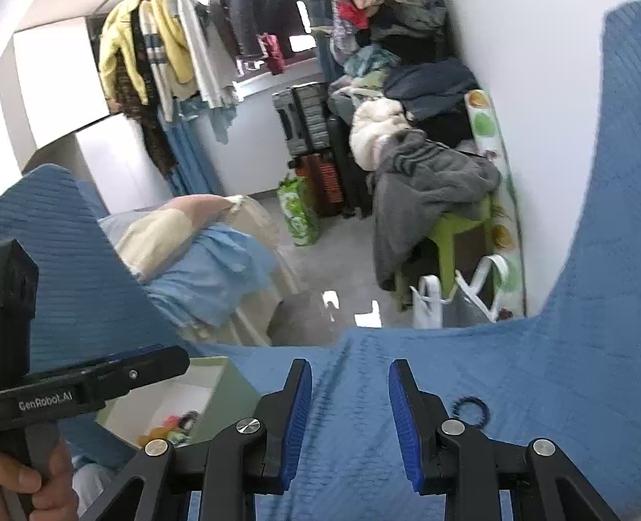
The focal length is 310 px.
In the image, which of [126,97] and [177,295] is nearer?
[177,295]

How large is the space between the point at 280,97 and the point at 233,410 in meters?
1.598

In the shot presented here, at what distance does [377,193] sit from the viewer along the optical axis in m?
0.934

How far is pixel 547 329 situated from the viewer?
35.7cm

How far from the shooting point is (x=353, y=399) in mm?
418

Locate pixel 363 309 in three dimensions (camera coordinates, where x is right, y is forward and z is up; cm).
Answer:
(16.7, 118.8, -19.0)

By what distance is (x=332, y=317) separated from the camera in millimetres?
1199

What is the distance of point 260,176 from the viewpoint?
100.86 inches

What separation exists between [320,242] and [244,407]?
1.333 m

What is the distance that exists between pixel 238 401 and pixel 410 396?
39.0cm

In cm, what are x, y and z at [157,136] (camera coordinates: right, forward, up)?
(-101.0, 160.4, 77.6)

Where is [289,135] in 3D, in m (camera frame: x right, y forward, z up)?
(-0.185, 1.655, 0.715)

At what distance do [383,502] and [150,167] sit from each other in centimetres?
277.7

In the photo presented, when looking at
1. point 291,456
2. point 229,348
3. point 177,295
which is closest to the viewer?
point 291,456

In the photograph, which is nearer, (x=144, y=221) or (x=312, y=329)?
(x=144, y=221)

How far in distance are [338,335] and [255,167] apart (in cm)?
188.0

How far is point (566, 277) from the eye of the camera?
0.329 metres

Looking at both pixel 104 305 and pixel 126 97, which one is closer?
pixel 104 305

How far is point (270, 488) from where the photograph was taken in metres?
0.059

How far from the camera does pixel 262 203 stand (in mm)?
2566

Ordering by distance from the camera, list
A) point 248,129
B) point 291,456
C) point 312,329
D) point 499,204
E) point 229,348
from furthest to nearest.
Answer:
point 248,129, point 312,329, point 499,204, point 229,348, point 291,456

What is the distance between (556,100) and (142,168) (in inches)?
106.49

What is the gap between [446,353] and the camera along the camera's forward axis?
43.9cm
